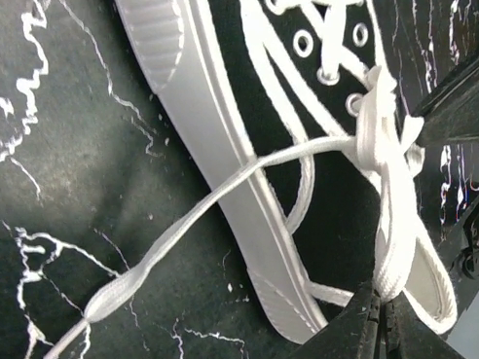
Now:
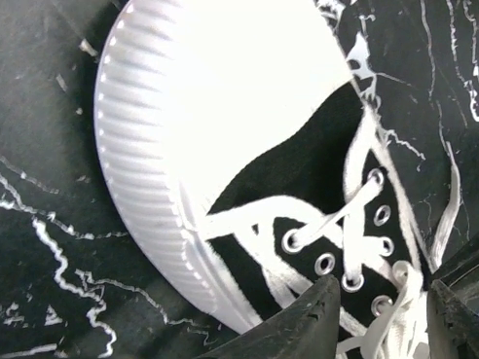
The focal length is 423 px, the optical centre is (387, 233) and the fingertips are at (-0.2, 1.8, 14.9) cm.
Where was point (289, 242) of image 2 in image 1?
out of view
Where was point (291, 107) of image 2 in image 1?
out of view
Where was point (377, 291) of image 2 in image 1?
[352, 90]
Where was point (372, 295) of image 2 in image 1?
[347, 92]
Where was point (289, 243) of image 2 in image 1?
[272, 0]
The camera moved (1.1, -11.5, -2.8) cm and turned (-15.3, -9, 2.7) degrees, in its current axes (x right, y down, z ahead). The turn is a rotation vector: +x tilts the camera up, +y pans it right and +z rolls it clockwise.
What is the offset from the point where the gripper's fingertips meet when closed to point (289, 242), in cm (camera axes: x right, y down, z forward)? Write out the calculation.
Same point in image 1: out of view, so can't triangulate
Estimated depth ≈ 14.6 cm
Right of the camera = (x - centre x) · depth / focal length = (289 - 387) · 14.6 / 423 = -3.4 cm
Down from the camera = (y - centre y) · depth / focal length = (242 - 233) · 14.6 / 423 = 0.3 cm
Offset = (right, down, depth) - fingertips = (-3.4, 0.3, 14.6) - (-0.2, 1.8, 14.9) = (-3.2, -1.5, -0.3) cm
Between the fingers? maybe
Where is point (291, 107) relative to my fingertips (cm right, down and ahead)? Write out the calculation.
Same point in image 1: out of view, so can't triangulate
Estimated depth ≈ 13.2 cm
Right of the camera = (x - centre x) · depth / focal length = (291 - 387) · 13.2 / 423 = -3.0 cm
Down from the camera = (y - centre y) · depth / focal length = (107 - 233) · 13.2 / 423 = -3.9 cm
Offset = (right, down, depth) - fingertips = (-3.0, -3.9, 13.2) - (-0.2, 1.8, 14.9) = (-2.8, -5.7, -1.7) cm
Between the fingers? no
